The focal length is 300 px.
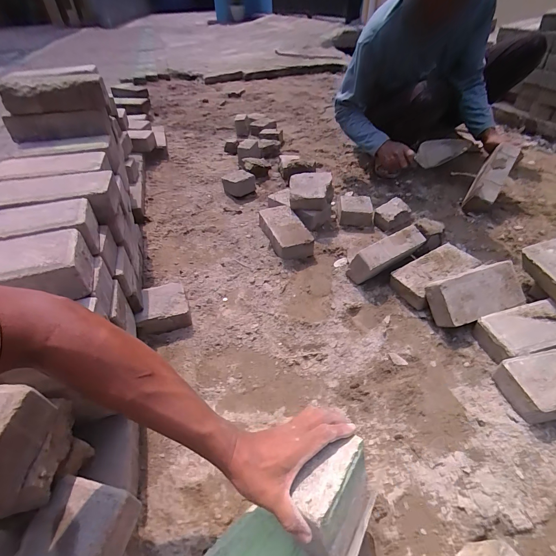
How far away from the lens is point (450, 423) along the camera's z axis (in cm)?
55.7

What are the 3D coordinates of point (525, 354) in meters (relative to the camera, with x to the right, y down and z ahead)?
(0.476, 0.147, 0.586)

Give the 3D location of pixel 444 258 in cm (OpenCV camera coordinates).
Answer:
(42.4, -4.9, 77.6)

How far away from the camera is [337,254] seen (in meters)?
0.907

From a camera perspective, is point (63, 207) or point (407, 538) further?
point (63, 207)

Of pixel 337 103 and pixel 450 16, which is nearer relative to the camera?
pixel 450 16

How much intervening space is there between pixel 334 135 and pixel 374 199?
0.572 m

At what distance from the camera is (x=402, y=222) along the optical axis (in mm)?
1007

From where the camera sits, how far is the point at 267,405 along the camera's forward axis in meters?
0.585

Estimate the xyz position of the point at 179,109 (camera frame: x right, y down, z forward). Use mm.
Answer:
(-594, -1021, 1844)

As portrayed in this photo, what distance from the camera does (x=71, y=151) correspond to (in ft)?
2.230

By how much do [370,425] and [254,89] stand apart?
2.080 meters

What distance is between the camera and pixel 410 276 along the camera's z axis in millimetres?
762

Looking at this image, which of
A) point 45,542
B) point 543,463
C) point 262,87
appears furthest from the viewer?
point 262,87

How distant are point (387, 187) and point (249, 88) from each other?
139.1cm

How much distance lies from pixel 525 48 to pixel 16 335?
146.4cm

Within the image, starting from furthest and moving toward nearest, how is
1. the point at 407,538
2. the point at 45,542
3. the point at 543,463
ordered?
the point at 543,463
the point at 407,538
the point at 45,542

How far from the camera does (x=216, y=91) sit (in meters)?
2.090

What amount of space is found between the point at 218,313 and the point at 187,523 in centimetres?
40.7

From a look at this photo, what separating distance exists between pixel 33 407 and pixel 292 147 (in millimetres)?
1346

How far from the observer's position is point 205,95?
7.293ft

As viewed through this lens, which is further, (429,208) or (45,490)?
(429,208)

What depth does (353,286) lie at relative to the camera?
0.818m
